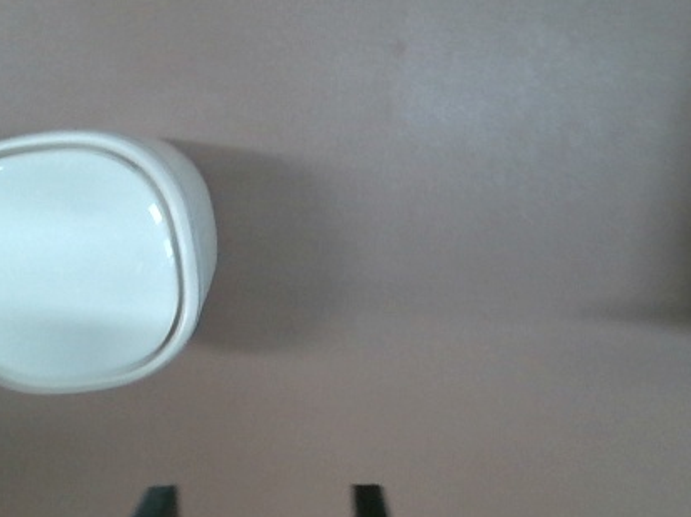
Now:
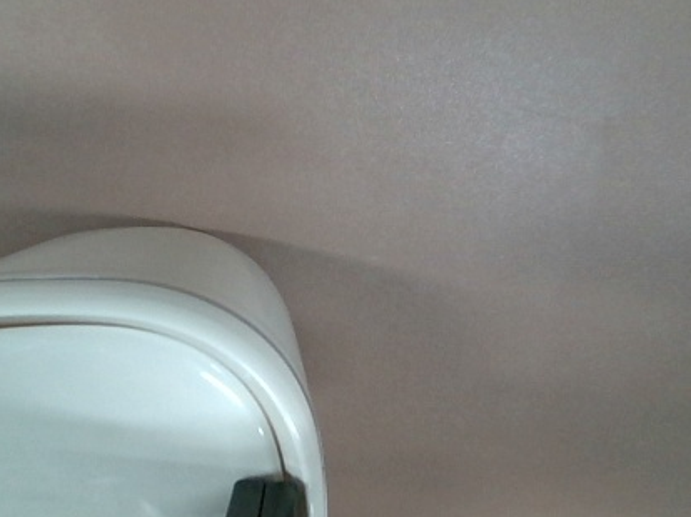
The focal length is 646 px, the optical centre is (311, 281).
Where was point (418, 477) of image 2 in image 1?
[314, 288]
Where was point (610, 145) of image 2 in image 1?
[404, 51]
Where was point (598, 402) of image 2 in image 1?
[428, 226]
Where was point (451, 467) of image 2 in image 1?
[335, 279]
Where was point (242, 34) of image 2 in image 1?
[163, 6]
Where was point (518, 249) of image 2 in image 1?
[355, 125]
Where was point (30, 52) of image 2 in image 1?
[39, 31]
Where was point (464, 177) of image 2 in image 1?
[313, 81]
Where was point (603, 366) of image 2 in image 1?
[427, 200]
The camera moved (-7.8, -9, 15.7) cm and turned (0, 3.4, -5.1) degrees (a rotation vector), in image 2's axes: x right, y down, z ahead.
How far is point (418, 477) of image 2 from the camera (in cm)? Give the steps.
In image 1: (314, 288)
Lens distortion: small
Without the rotation = (314, 288) rotated by (0, -3.4, 5.1) degrees = (275, 287)
Shift in y = 287 − 477 = -190 px
Pixels from centre = 287 − 281 = 6 px
Depth = (focal length × move down − pixels from centre × move ahead) ÷ shift = (646 × (-9) − 6 × 15.7) ÷ (-190) = (-5814 − 94.2) ÷ (-190) = -5908.2 ÷ (-190) = 31.1 cm
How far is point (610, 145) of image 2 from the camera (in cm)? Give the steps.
In image 1: (404, 51)
Lens distortion: small
Without the rotation = (404, 51) rotated by (0, -3.4, 5.1) degrees = (385, 60)
Shift in x = 385 − 610 = -225 px
Pixels from centre = 385 − 311 = 74 px
Depth = (focal length × move right − pixels from centre × move ahead) ÷ shift = (646 × (-7.8) − 74 × 15.7) ÷ (-225) = (-5038.8 − 1161.8) ÷ (-225) = -6200.6 ÷ (-225) = 27.6 cm
